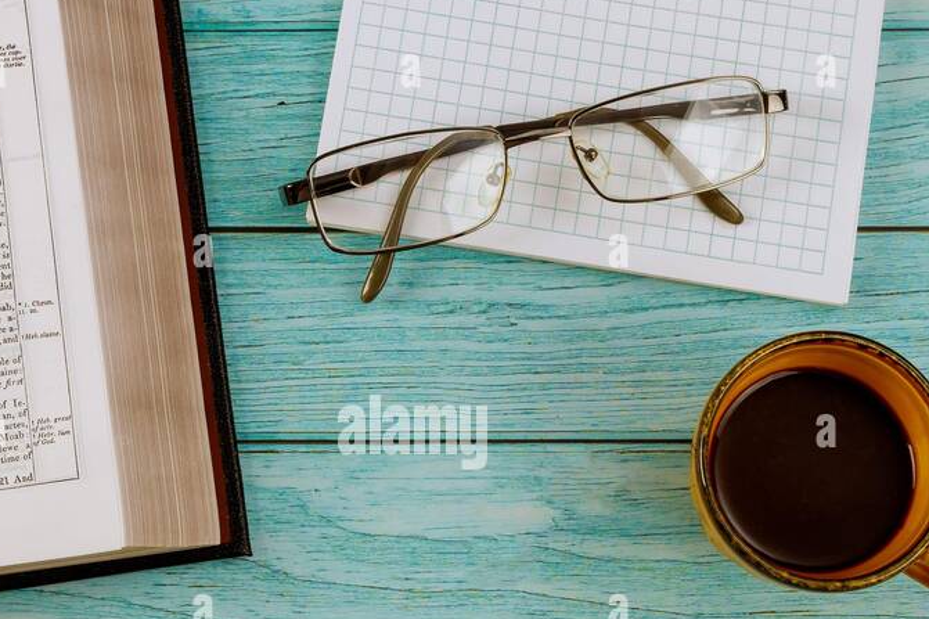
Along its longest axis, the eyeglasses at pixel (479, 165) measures 0.140 metres.
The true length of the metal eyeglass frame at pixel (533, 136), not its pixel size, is 0.140 metres.
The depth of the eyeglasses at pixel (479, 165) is 0.392 metres.
